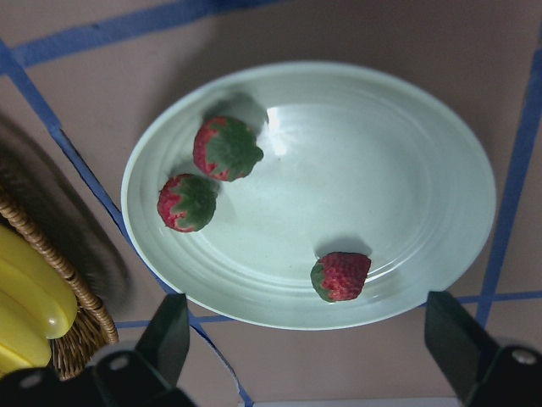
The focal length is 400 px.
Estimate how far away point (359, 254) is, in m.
0.253
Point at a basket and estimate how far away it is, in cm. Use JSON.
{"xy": [93, 330], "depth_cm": 31.4}
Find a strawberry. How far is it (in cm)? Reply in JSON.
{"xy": [226, 152], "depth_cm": 17.6}
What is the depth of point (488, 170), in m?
0.181
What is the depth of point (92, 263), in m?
0.289
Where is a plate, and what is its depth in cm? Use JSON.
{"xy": [371, 170], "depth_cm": 20.6}
